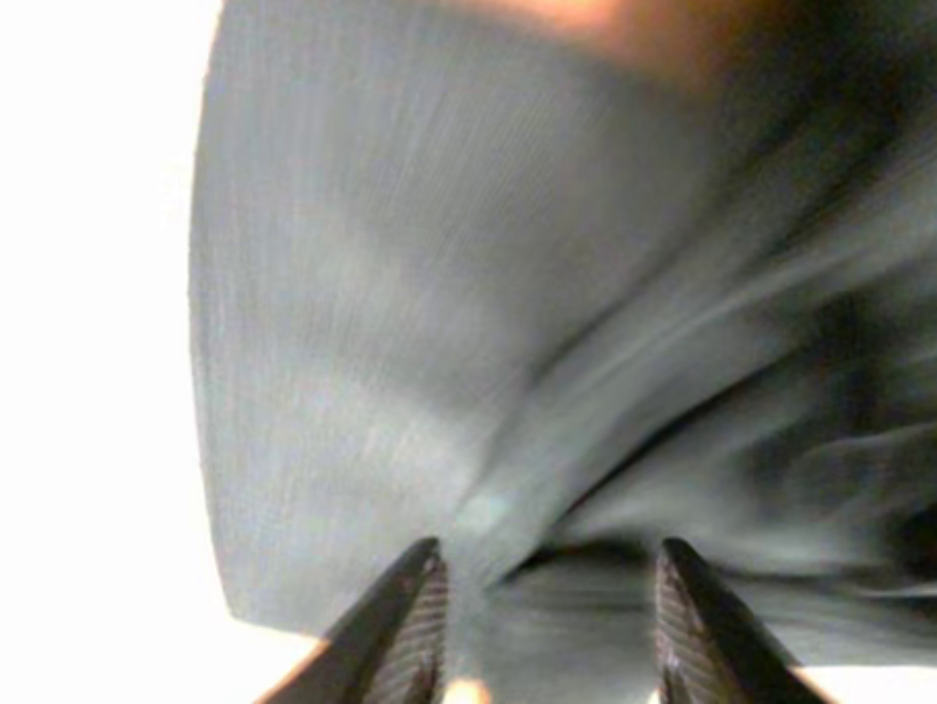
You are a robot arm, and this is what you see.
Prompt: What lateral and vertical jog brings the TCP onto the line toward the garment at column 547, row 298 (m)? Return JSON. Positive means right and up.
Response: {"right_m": -0.001, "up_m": 0.029}

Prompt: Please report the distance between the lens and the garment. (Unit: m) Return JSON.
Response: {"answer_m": 0.109}

